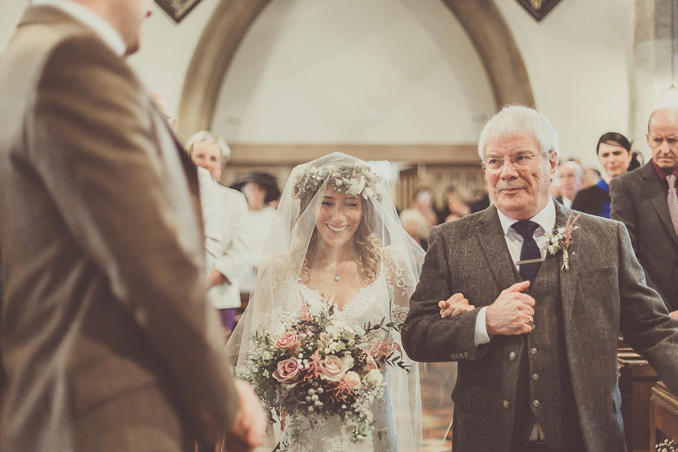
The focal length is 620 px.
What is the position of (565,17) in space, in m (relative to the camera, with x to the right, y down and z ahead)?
(3.38, -3.11, 9.21)

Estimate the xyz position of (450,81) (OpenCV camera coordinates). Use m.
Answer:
(2.09, -2.70, 11.54)

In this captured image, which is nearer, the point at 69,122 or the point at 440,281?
the point at 69,122

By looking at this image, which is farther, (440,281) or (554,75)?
(554,75)

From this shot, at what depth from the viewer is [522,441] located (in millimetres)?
2195

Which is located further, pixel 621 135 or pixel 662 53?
pixel 662 53

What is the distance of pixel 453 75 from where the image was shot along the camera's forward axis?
1153 cm

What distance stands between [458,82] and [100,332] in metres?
11.1

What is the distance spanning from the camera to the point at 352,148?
11.6m

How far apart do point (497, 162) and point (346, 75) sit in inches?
370

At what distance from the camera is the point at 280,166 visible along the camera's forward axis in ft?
38.1

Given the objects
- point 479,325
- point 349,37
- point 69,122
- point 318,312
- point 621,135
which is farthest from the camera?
point 349,37

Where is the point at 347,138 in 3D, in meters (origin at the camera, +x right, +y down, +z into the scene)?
(0.15, -1.64, 11.61)

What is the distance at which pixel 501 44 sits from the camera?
9.85 meters

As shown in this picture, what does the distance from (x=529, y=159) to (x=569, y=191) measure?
13.3ft

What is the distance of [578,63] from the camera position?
30.3 ft

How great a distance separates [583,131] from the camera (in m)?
9.10

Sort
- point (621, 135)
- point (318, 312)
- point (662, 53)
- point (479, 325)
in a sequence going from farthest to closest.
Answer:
1. point (662, 53)
2. point (621, 135)
3. point (318, 312)
4. point (479, 325)

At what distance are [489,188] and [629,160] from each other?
11.2 ft

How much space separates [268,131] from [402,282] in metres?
8.74

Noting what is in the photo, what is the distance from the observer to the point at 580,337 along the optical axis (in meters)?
2.20

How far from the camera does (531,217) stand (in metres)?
2.46

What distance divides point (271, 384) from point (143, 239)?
178 cm
